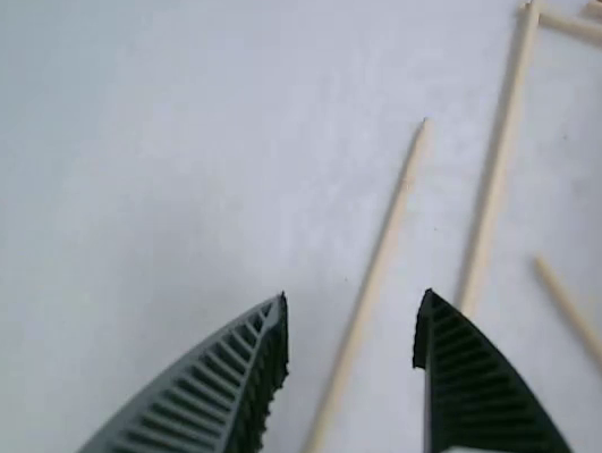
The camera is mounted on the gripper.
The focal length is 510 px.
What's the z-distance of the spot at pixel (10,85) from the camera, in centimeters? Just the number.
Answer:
33.2
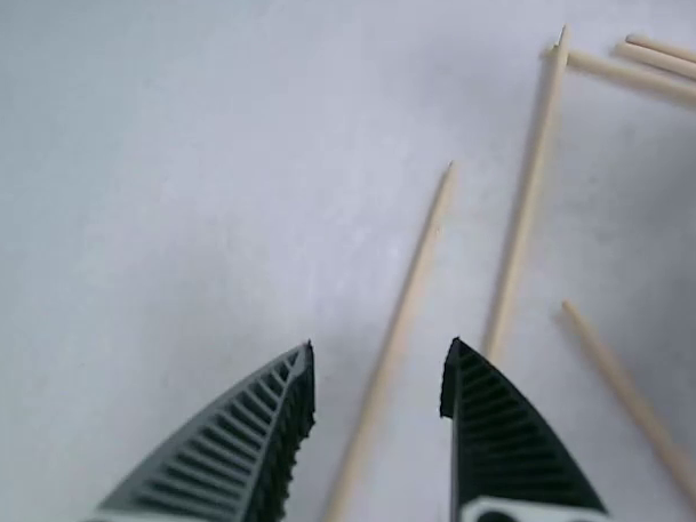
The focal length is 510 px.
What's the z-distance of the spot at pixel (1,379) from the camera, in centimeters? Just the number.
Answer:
23.9
